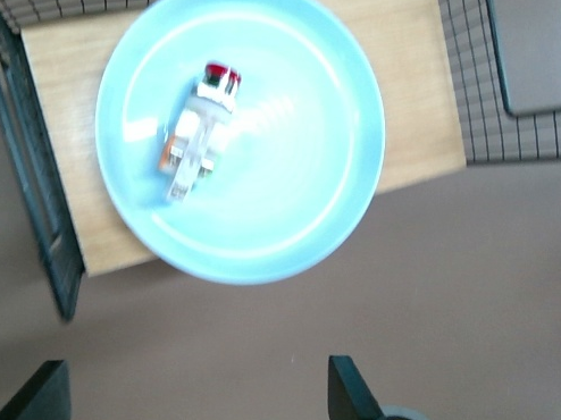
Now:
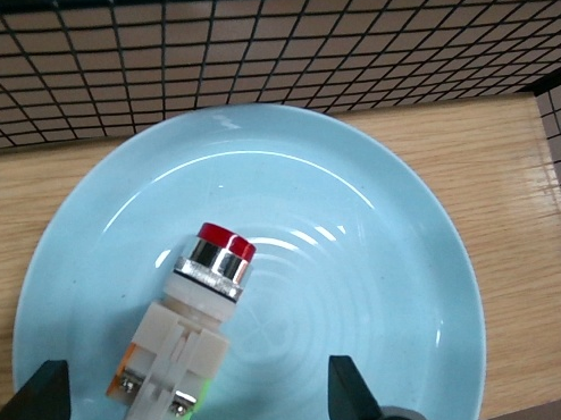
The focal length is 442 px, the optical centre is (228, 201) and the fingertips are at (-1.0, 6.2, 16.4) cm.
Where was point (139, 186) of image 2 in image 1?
[160, 41]
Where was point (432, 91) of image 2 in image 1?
out of view
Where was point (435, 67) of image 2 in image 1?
out of view
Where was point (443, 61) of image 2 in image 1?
out of view
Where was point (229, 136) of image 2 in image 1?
[219, 3]
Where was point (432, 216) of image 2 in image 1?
[353, 54]
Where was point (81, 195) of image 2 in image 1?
[125, 47]
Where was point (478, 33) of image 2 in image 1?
out of view
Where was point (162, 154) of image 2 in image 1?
[174, 18]
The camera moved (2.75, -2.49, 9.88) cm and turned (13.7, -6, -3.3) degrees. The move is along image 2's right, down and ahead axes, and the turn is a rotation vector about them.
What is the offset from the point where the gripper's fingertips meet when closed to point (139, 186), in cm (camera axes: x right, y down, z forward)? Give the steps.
In image 1: (160, 41)
Lens distortion: small
Without the rotation = (160, 41) rotated by (-13.7, 6, 3.3) degrees = (215, 152)
Shift in x = 215 - 139 = 76 px
Pixels from centre = 215 - 228 = -13 px
Depth = (focal length * move right - pixels from centre * move ahead) / shift = (442 * 2.75 - (-13) * 9.88) / 76 = (1215.5 - (-128.44)) / 76 = 1343.94 / 76 = 17.7 cm
Right of the camera = (x - centre x) * depth / focal length = (139 - 228) * 17.7 / 442 = -3.6 cm
Down from the camera = (y - centre y) * depth / focal length = (186 - 201) * 17.7 / 442 = -0.6 cm
From the fingertips = (right, down, depth) - fingertips = (-3.6, -0.6, 17.7) - (-1.0, 6.2, 16.4) = (-2.6, -6.8, 1.3) cm
Between the fingers? no
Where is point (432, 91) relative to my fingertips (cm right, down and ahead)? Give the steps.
In image 1: out of view, so can't triangulate
Depth ~ 21.5 cm
Right of the camera = (x - centre x) * depth / focal length = (432 - 228) * 21.5 / 442 = 9.9 cm
Down from the camera = (y - centre y) * depth / focal length = (91 - 201) * 21.5 / 442 = -5.4 cm
From the fingertips = (right, down, depth) - fingertips = (9.9, -5.4, 21.5) - (-1.0, 6.2, 16.4) = (10.9, -11.6, 5.1) cm
Between the fingers? no
